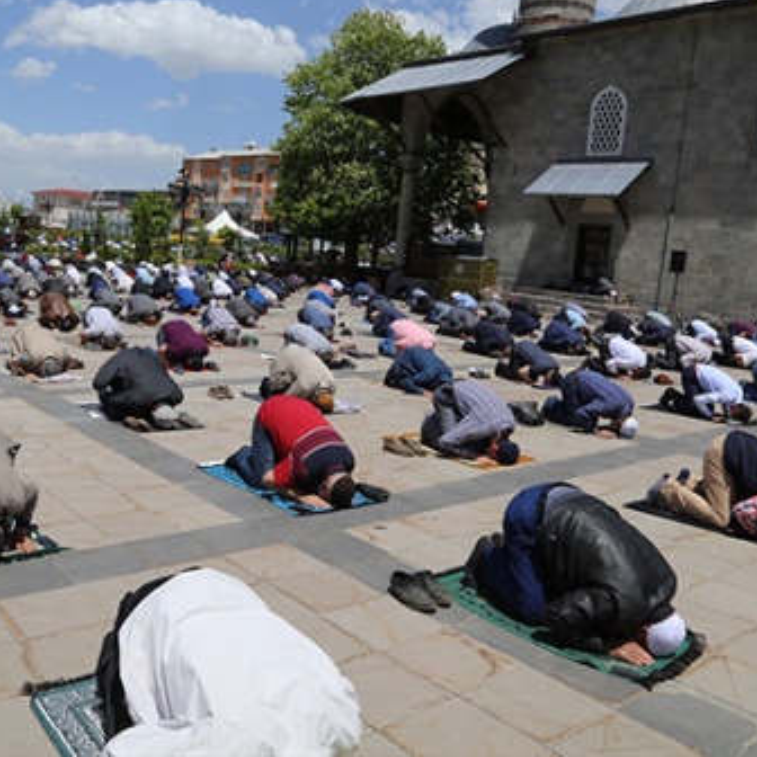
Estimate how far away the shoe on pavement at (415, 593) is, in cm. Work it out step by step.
Opposite edges: (392, 572), (433, 613)
Real size ≈ 34.1 cm
Size in the image = √((433 - 392)² + (613 - 572)²) = 58 px
Focal length ≈ 840 px
Distance from the camera = focal length × real size / size in the image = 840 × 34.1 / 58 = 493.9 cm
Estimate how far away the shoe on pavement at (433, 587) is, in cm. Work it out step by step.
Opposite edges: (421, 570), (446, 608)
Real size ≈ 26.9 cm
Size in the image = √((446 - 421)² + (608 - 570)²) = 45 px
Distance from the camera = focal length × real size / size in the image = 840 × 26.9 / 45 = 502.1 cm
